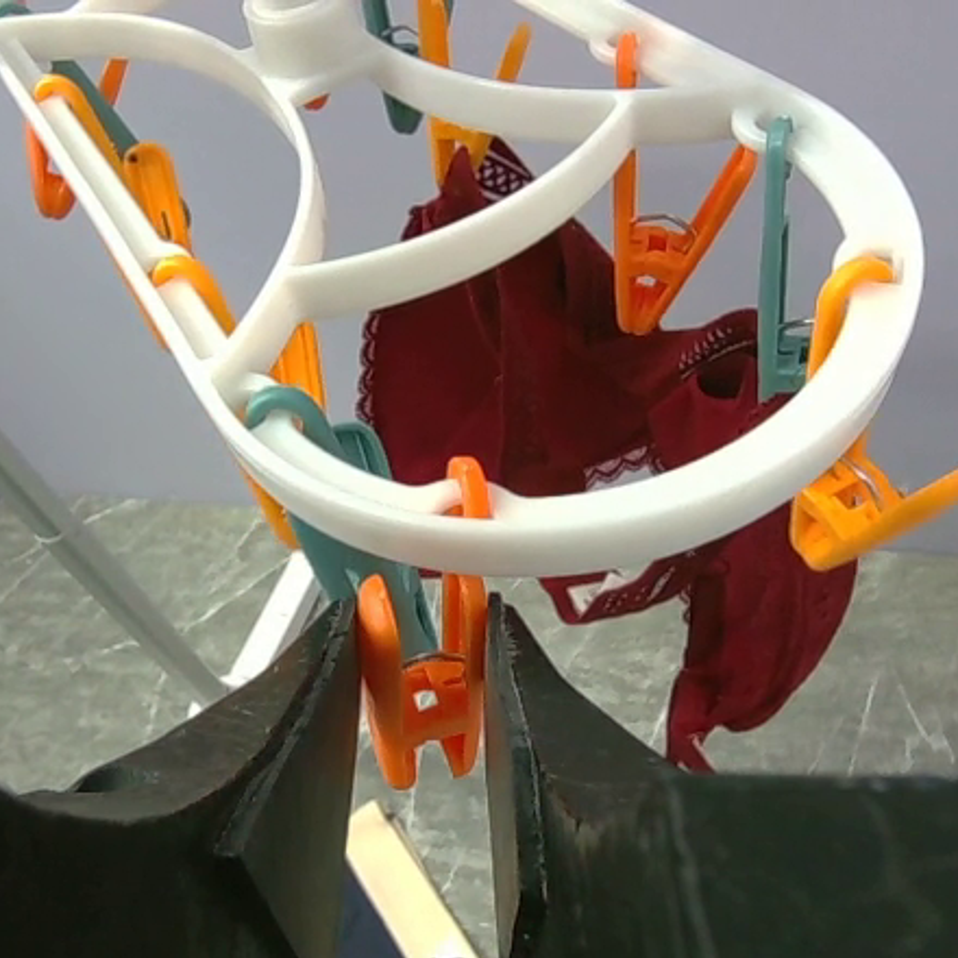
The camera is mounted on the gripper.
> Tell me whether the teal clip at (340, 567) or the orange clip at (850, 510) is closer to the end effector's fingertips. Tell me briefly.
That's the teal clip.
